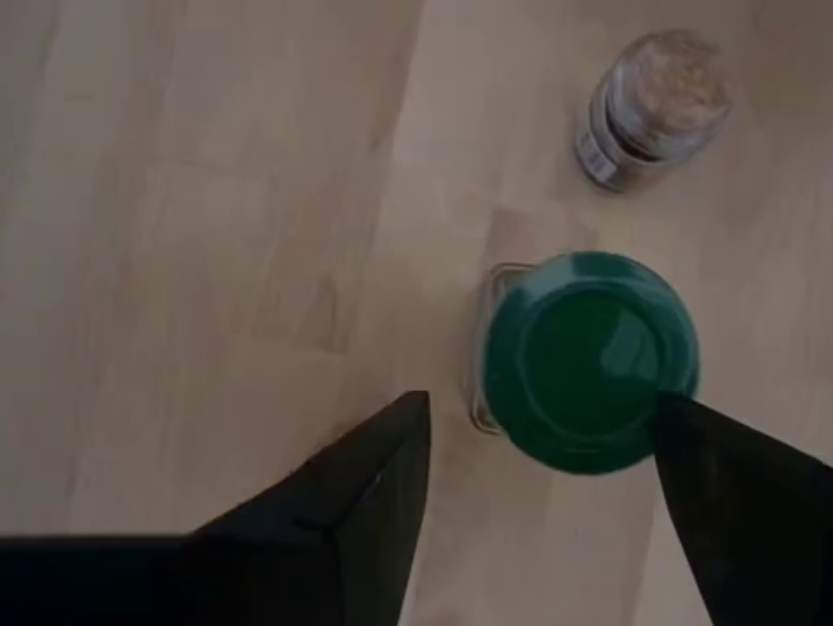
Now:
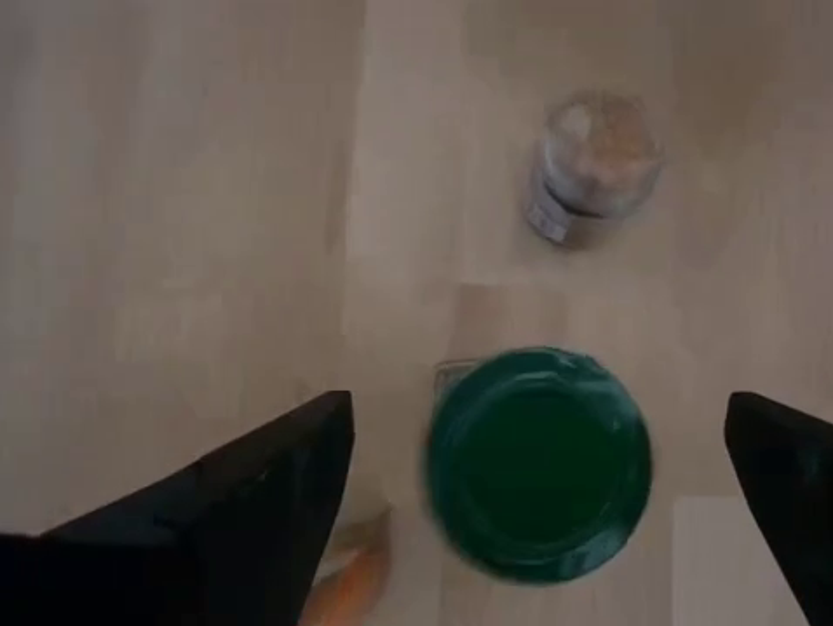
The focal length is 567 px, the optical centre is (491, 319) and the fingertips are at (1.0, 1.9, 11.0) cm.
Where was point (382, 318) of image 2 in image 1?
[418, 227]
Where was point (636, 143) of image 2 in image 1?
[707, 89]
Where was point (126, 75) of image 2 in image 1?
out of view
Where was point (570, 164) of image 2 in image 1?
[640, 97]
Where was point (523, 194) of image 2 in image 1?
[577, 127]
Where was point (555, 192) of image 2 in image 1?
[615, 124]
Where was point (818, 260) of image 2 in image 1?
out of view
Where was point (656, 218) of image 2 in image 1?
[701, 174]
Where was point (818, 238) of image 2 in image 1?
out of view
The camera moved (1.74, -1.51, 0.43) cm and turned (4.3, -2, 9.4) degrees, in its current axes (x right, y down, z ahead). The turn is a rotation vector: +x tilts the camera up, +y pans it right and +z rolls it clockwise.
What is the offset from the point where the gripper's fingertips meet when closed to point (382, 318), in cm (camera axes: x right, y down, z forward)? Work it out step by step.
Same point in image 1: (418, 227)
Lens distortion: small
Corrected for the turn = (418, 227) rotated by (-4.3, 2, -9.4) degrees = (428, 282)
Shift in x = 428 - 382 = 46 px
Pixels from centre = 428 - 491 = -63 px
Depth = (focal length × move right - pixels from centre × move ahead) / shift = (567 × 1.74 - (-63) × 0.43) / 46 = (986.58 - (-27.09)) / 46 = 1013.67 / 46 = 22.0 cm
Right of the camera = (x - centre x) × depth / focal length = (382 - 491) × 22.0 / 567 = -4.2 cm
Down from the camera = (y - centre y) × depth / focal length = (318 - 319) × 22.0 / 567 = 0.0 cm
Offset = (right, down, depth) - fingertips = (-4.2, 0.0, 22.0) - (1.0, 1.9, 11.0) = (-5.2, -1.9, 11.0) cm
Between the fingers? no
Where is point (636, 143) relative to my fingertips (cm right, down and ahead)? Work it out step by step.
Same point in image 1: (707, 89)
Lens distortion: small
Corrected for the turn = (707, 89) rotated by (-4.3, 2, -9.4) degrees = (687, 102)
Shift in x = 687 - 636 = 51 px
Pixels from centre = 687 - 491 = 196 px
Depth = (focal length × move right - pixels from centre × move ahead) / shift = (567 × 1.74 - 196 × 0.43) / 51 = (986.58 - 84.28) / 51 = 902.3 / 51 = 17.7 cm
Right of the camera = (x - centre x) × depth / focal length = (636 - 491) × 17.7 / 567 = 4.5 cm
Down from the camera = (y - centre y) × depth / focal length = (143 - 319) × 17.7 / 567 = -5.5 cm
Offset = (right, down, depth) - fingertips = (4.5, -5.5, 17.7) - (1.0, 1.9, 11.0) = (3.5, -7.4, 6.7) cm
Between the fingers? no
